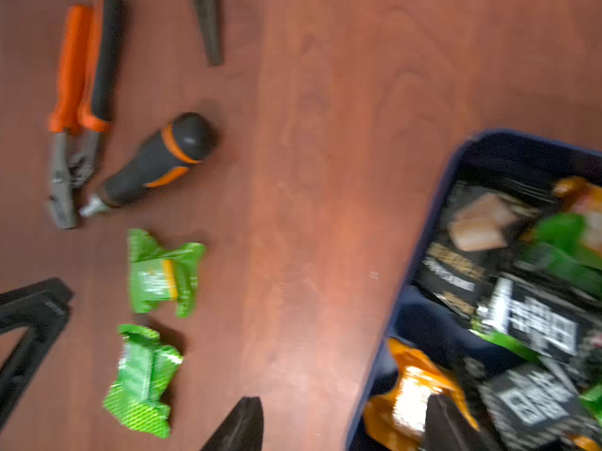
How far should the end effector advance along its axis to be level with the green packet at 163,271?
5.7 inches
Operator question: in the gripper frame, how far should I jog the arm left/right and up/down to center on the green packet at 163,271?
Left by 5.7 inches and down by 1.7 inches
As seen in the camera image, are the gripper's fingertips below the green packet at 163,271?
Yes
